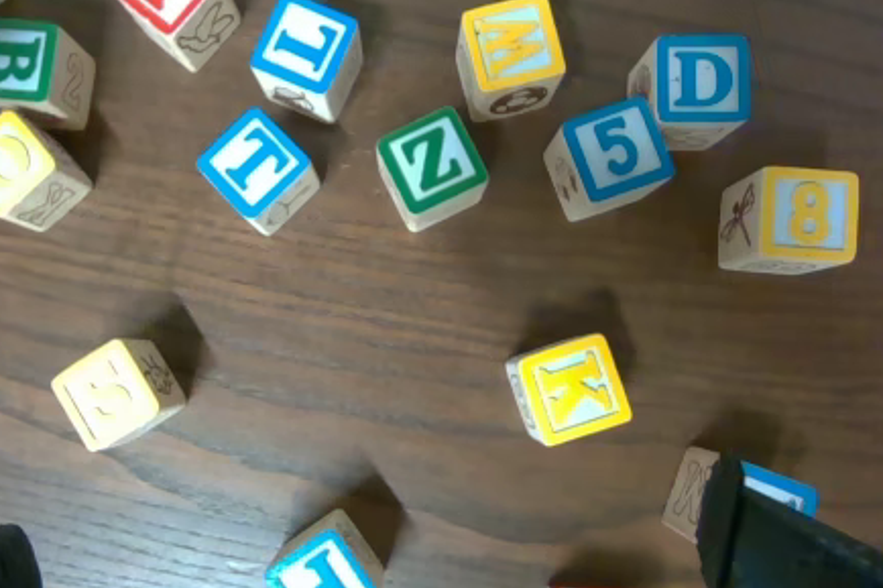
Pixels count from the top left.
**Question:** Working leftmost-first in the camera view, which should be grasped before the other, the green block located at (19, 41) or the cube located at (326, 568)?
**Answer:** the green block

**Question:** If a card slides sideways across the lens and the green block located at (19, 41) is still visible after the cube located at (326, 568) is hidden, which side did the card come from, left or right?
**Answer:** right

